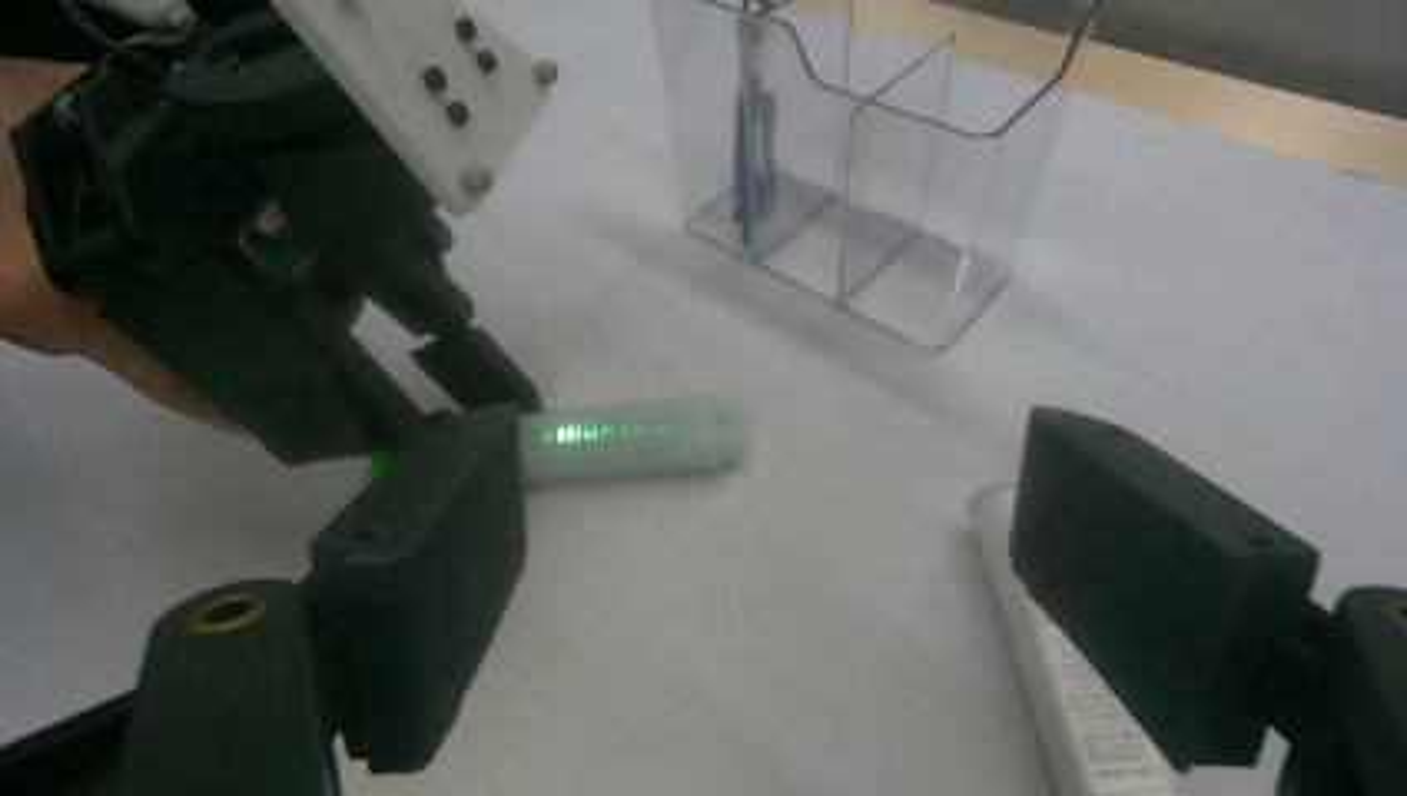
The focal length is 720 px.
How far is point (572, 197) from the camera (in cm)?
33.6
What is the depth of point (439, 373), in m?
0.229
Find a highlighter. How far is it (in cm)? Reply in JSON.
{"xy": [642, 439], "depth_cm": 23.0}
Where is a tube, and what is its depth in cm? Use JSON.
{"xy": [1063, 681], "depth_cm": 16.3}
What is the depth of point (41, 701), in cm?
20.4
